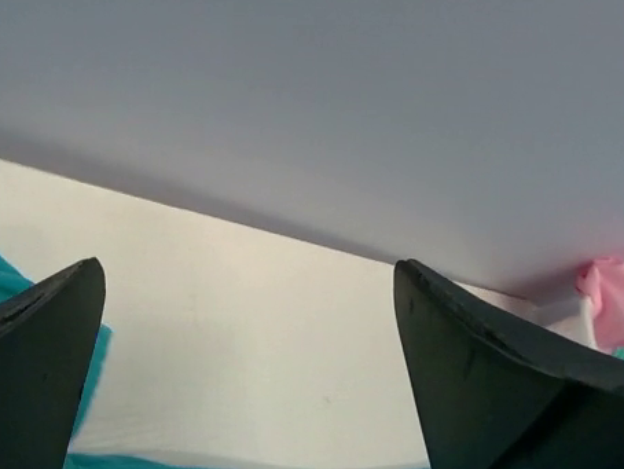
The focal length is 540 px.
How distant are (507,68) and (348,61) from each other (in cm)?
5.7

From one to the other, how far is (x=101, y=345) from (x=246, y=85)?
106mm

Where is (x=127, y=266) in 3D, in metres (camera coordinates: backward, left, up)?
(-0.211, 0.074, -0.013)

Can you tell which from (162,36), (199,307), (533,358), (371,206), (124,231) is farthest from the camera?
(371,206)

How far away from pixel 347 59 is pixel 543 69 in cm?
7.1

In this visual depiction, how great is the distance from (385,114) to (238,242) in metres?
0.10

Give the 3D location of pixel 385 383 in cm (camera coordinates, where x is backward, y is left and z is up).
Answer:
(-33.8, -4.4, -9.0)

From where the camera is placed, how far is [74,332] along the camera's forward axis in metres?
0.12

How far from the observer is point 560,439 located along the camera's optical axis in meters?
0.07

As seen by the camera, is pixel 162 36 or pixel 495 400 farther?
pixel 162 36

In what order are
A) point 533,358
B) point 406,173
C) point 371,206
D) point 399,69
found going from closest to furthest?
point 533,358, point 399,69, point 406,173, point 371,206

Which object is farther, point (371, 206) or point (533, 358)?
point (371, 206)

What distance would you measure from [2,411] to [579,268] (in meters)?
0.52

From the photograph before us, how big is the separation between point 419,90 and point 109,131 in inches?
4.46

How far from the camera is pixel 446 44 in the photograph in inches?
6.68

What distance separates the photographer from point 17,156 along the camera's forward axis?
18.8 centimetres

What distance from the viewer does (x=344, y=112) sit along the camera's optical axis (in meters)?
0.20

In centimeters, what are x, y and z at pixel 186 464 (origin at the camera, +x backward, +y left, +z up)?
(-20.7, 4.8, -8.7)

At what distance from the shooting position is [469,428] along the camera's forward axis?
3.93 inches

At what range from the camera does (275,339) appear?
10.59 inches

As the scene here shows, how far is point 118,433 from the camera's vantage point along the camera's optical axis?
188 mm

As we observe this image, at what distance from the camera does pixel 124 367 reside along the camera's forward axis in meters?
0.20

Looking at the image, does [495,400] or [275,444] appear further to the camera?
[275,444]
